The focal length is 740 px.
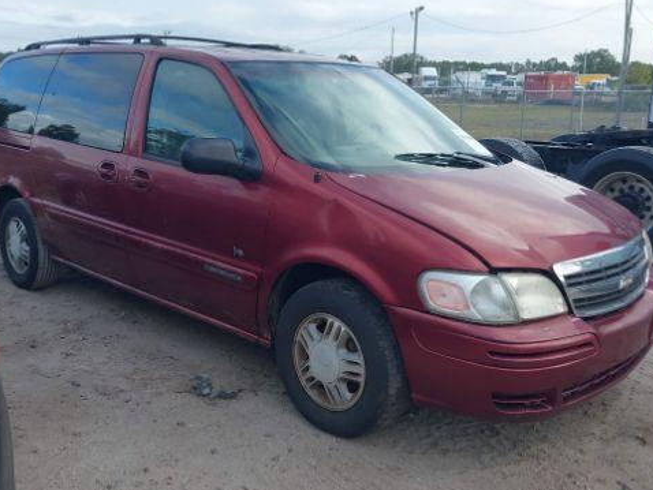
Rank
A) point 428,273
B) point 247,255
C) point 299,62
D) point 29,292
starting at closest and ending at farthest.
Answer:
point 428,273, point 247,255, point 299,62, point 29,292

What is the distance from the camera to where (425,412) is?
148 inches

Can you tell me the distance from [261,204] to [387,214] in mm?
703

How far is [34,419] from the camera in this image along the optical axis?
3.55 metres

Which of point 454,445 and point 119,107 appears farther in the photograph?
point 119,107

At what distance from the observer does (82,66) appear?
491 cm

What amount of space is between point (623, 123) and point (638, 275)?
66.9 ft

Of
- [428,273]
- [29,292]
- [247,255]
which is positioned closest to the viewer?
[428,273]

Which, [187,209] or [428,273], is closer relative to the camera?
[428,273]

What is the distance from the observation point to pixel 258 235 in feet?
11.9

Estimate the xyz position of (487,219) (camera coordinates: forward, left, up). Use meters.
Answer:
(3.26, -0.70, 0.11)

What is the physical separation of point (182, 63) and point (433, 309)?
7.13 ft

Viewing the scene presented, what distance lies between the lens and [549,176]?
13.9 feet

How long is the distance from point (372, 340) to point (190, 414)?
109cm

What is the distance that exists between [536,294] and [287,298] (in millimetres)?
1242

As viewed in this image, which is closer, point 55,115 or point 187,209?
point 187,209

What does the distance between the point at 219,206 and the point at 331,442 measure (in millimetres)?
1301

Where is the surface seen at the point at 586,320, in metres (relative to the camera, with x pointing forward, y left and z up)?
(3.16, -1.09, -0.31)

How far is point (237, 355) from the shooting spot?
14.4ft

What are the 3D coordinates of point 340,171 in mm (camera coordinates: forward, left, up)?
(3538, -67, 350)

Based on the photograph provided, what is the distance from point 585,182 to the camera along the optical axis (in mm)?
7311

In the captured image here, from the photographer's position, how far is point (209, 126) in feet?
13.0

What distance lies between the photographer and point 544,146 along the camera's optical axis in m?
8.32
